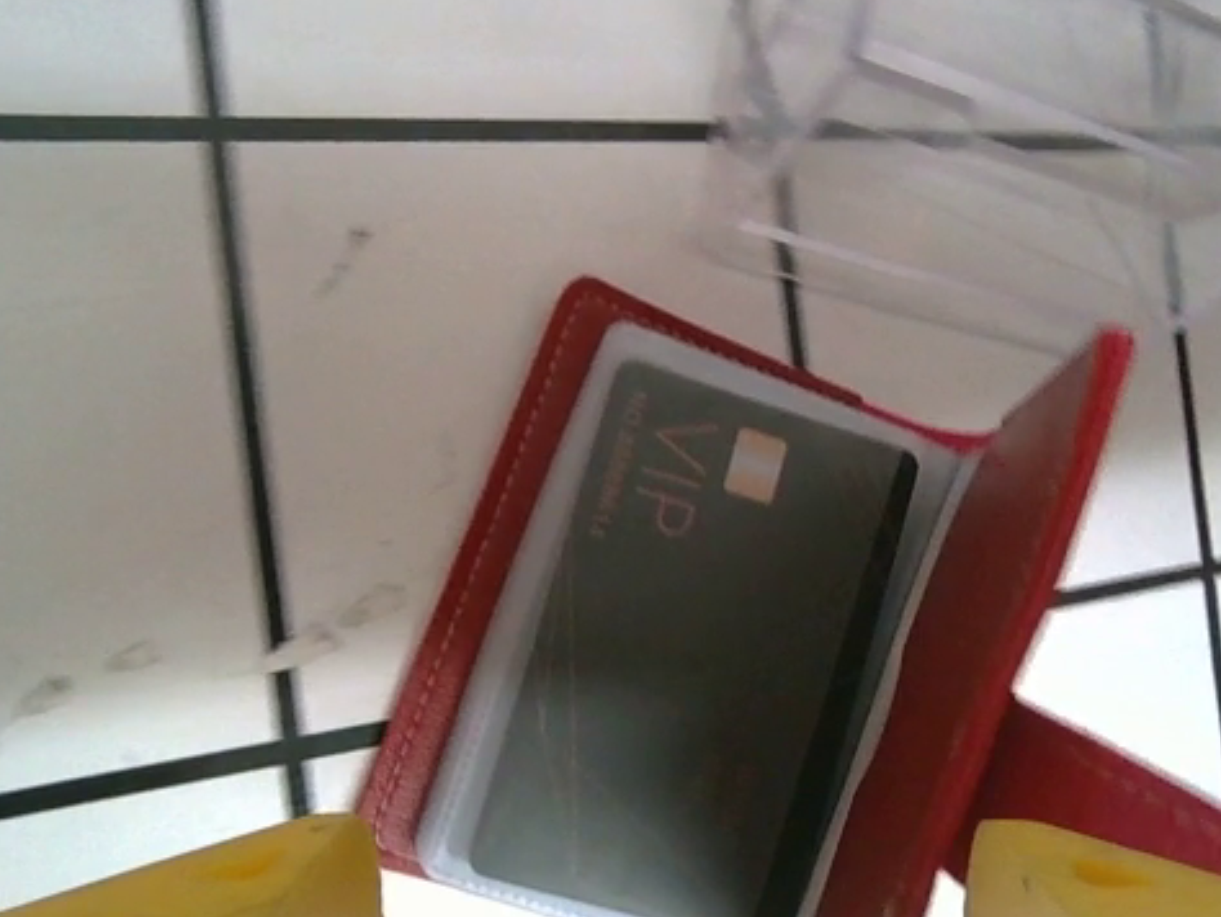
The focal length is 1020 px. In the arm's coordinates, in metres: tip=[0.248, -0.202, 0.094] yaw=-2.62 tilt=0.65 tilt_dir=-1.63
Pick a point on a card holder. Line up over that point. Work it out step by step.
Card holder: at (993, 622)
Where the gripper would land: (489, 735)
Gap right in the image ≈ 0.038 m
Gap up in the image ≈ 0.022 m
Image right, in the arm's axes = (cos(yaw), sin(yaw)) = (cos(-2.62), sin(-2.62)) = (-0.867, -0.498)
Image up, in the arm's axes = (-sin(yaw), cos(yaw)) = (0.498, -0.867)
Move = gap right · image right + gap up · image up = 0.038 · (-0.867, -0.498) + 0.022 · (0.498, -0.867) = (-0.022, -0.038) m
New position = tip + move = (0.248, -0.202) + (-0.022, -0.038) = (0.226, -0.240) m
Distance to move = √((-0.022)² + (-0.038)²) = 0.044 m
Lined up before moving (within 0.02 m)? 0.044 ≥ 0.02, so no
